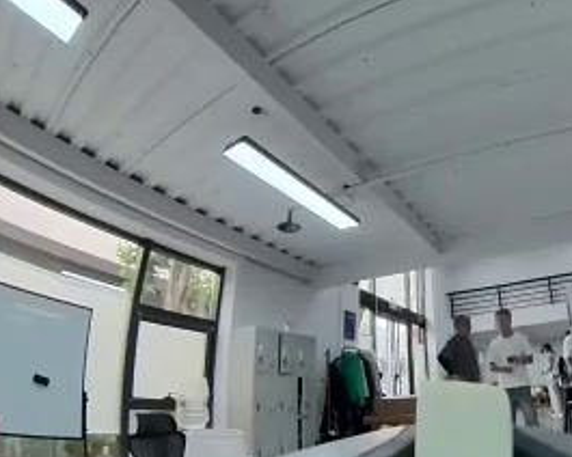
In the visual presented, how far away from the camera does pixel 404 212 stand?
292.3 cm

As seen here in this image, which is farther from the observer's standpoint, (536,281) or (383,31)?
(536,281)

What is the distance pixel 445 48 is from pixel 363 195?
1438mm

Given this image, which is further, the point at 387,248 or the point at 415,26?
the point at 387,248

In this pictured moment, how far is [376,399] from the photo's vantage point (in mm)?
4030

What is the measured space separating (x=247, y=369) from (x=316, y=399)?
3.209 feet

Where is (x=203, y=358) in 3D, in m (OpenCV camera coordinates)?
(-0.987, 1.408, 3.742)

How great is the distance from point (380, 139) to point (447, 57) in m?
0.804

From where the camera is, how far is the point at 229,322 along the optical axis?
12.480 ft

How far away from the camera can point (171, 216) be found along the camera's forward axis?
3.451m

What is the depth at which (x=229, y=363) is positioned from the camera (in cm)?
346.8

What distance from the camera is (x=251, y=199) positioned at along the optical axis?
131.89 inches

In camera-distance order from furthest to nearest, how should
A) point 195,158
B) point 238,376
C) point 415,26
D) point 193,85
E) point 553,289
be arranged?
point 553,289, point 238,376, point 195,158, point 193,85, point 415,26

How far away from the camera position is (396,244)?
12.822ft

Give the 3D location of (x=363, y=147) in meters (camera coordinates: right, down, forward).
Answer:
(0.539, -0.610, 2.394)

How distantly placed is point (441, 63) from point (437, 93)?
22.9 cm

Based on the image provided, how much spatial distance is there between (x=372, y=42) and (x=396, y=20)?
0.180 metres

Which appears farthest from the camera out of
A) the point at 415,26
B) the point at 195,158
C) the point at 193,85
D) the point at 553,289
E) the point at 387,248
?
the point at 553,289

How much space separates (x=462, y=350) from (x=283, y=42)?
3.322m

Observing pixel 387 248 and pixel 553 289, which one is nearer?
pixel 387 248

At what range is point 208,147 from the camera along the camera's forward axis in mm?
2718

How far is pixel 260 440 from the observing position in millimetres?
2950

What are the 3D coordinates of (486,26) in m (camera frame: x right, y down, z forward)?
(0.893, -1.092, 1.333)
